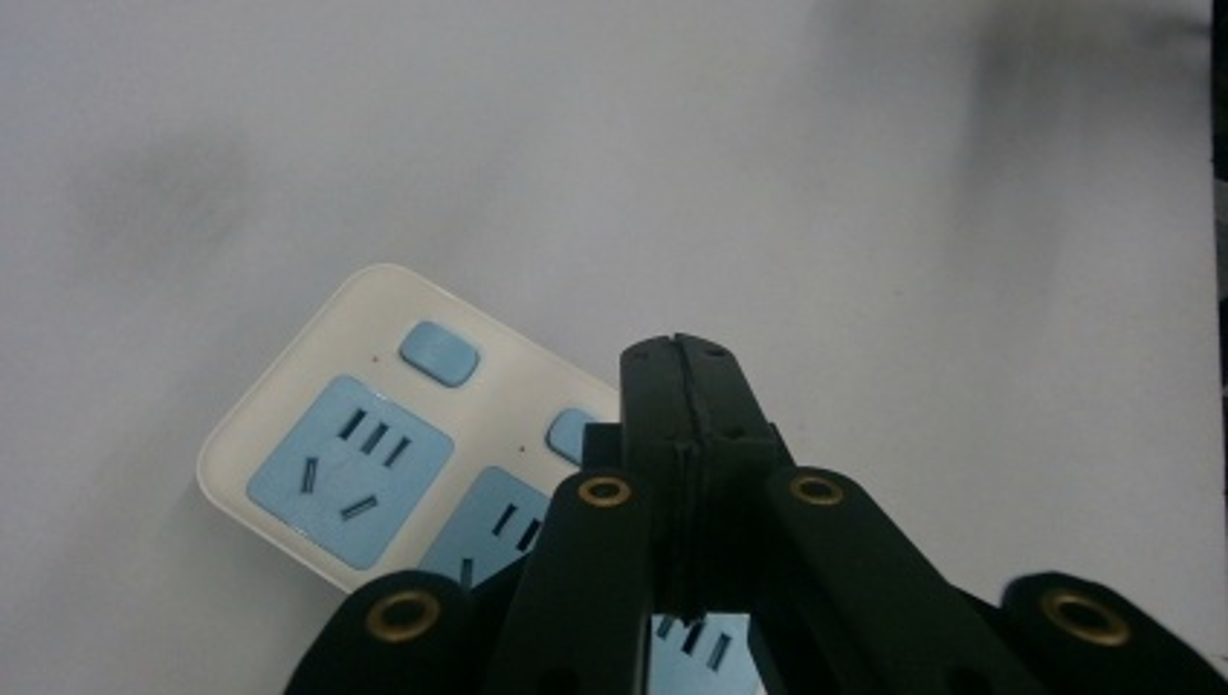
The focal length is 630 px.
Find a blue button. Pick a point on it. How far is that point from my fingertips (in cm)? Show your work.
Where the fingertips would meet: at (667, 389), depth ~ 11.4 cm
Blue button: at (435, 351), depth ~ 15.7 cm
Ahead = object depth - fingertip depth = 15.7 - 11.4 = 4.3 cm
Right of the fingertips ~ -5.4 cm
Down from the fingertips ~ -0.7 cm
Total distance = sqrt(ahead**2 + right**2 + down**2) = sqrt(4.3**2 + (-5.4)**2 + (-0.7)**2) = 6.9 cm
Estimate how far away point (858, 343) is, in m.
0.205
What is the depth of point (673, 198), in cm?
21.8
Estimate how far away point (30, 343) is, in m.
0.176
